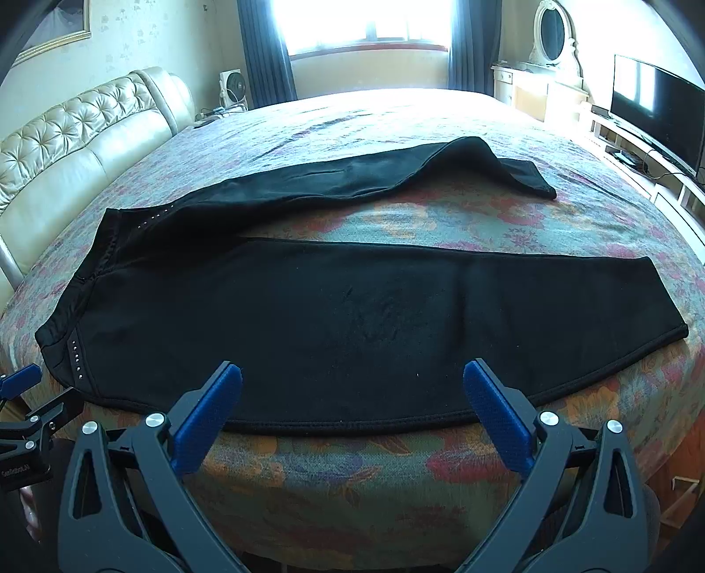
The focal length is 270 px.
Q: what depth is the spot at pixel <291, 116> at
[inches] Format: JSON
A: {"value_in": 34.6}
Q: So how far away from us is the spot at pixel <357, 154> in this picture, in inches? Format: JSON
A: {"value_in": 19.0}
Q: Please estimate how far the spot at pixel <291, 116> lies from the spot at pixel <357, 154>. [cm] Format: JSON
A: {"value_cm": 61.3}
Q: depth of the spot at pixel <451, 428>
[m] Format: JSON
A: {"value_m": 0.149}
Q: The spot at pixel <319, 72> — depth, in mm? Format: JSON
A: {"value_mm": 2392}
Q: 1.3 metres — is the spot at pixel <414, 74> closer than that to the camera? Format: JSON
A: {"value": false}
